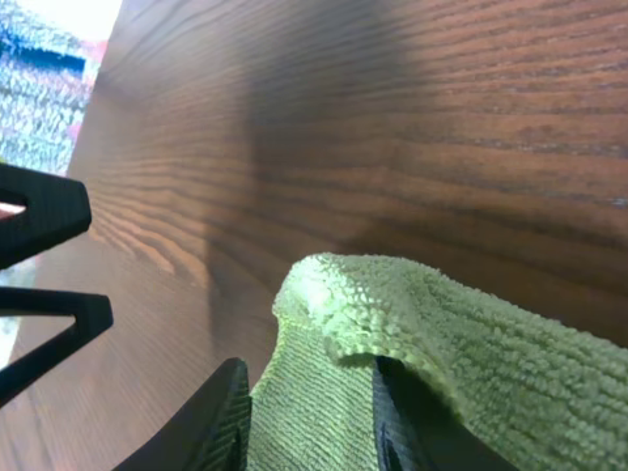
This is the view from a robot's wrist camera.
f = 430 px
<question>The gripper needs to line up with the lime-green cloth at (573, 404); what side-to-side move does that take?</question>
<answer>Around 58 mm right.</answer>
